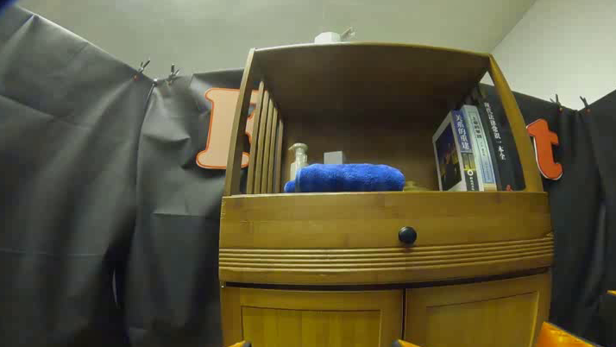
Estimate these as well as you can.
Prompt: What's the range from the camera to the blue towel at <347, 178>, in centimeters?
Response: Roughly 41.7 cm.

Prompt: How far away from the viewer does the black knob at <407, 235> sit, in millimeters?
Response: It's 333 mm away.

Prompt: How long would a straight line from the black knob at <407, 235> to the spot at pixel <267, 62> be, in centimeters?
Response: They're about 58.3 cm apart.

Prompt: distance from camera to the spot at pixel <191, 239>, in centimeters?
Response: Depth: 70.8 cm.

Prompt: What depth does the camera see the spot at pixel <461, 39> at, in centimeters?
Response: I'd estimate 177.4 cm.

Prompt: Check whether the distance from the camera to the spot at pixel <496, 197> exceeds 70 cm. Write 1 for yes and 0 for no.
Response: 0

